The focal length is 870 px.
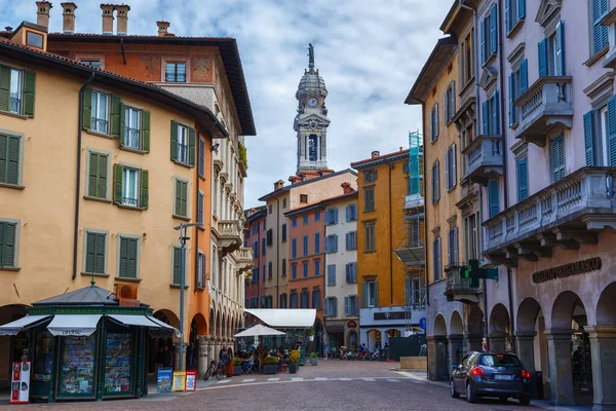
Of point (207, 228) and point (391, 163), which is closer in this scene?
point (207, 228)

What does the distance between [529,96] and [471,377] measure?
827cm

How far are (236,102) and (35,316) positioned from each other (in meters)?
33.2

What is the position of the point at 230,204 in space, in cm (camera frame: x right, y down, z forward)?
(-508, -3, 5731)

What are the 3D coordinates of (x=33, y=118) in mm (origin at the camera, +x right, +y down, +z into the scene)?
(-10535, -3328, 33562)

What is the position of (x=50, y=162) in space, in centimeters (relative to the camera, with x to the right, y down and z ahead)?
(-1000, -166, 3403)

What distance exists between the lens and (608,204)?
19.6 meters

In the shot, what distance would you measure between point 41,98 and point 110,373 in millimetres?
12085

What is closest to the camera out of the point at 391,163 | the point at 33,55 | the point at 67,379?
the point at 67,379

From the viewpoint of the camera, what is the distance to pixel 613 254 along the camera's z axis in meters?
20.6

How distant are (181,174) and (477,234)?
47.9 ft

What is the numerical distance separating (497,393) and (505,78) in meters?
10.5

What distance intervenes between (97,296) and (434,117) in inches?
769

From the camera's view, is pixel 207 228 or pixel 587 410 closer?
pixel 587 410

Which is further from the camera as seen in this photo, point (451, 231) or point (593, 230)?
point (451, 231)

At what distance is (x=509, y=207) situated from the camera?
88.7ft

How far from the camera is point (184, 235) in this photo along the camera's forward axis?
39.4m

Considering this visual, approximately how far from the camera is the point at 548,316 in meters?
25.1

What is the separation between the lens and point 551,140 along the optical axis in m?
24.8

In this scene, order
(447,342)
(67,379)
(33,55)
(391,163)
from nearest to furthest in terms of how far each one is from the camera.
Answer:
(67,379)
(33,55)
(447,342)
(391,163)

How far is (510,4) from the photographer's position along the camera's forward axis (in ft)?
93.8

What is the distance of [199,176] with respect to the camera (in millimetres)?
42750

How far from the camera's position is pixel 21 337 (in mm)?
34688
